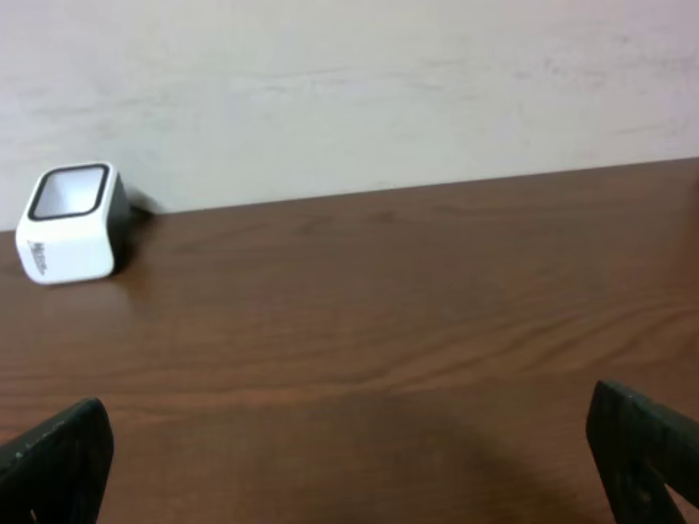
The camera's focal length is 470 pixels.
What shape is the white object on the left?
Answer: It is a boxy, cube-like shape with rounded corners.
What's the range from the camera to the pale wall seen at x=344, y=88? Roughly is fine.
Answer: The camera is 54 centimeters from the pale wall seen at x=344, y=88.
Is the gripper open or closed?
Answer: The gripper is open, with its two fingers wide apart.
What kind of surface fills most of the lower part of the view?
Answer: A brown wood-grain surface
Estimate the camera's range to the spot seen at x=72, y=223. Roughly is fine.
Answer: Depth: 44 centimeters.
